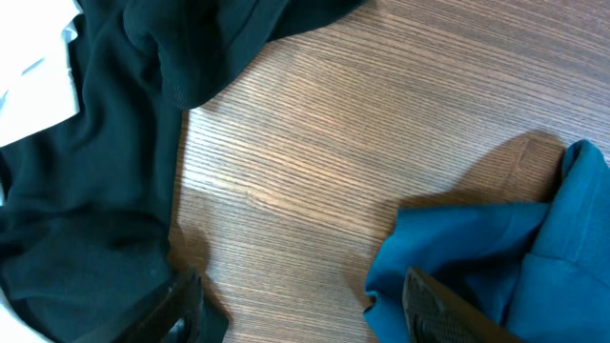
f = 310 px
> Is the gripper's aim off the black garment at x=162, y=50 by no more than 3.8 cm?
no
> In which direction and by how much should the end effector translate sideways to align with the deep-blue garment at x=518, y=255?
right by 14.0 cm
> What's the along-axis gap between the gripper tips and the deep-blue garment at x=518, y=255?
approximately 8.5 cm
> In this picture, the white garment at x=39, y=99 is left of the gripper or right?
left
> How much does the wrist need to advance for the fingertips to be even with the white garment at x=39, y=99?
approximately 9.4 cm
> How far must the jaws travel forward to reach the level of the black garment at x=162, y=50?
approximately 8.0 cm
> Tell me whether the hand should shift up or down, as the wrist camera sees it, to point at the white garment at x=39, y=99.
up
